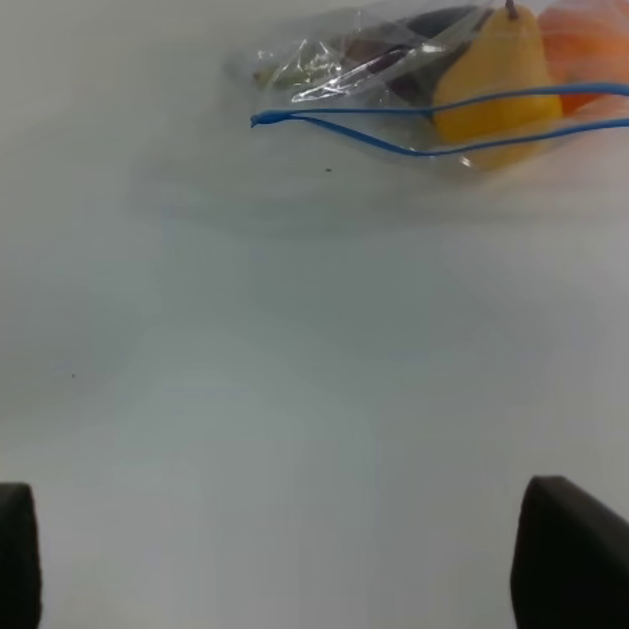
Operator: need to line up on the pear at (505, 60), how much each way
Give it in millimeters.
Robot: Go 134 mm right and 31 mm up.
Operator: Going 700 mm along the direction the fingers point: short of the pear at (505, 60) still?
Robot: nope
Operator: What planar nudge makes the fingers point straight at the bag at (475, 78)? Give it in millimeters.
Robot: Roughly 119 mm right and 21 mm up.
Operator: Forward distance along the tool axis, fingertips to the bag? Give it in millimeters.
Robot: About 387 mm, forward only.
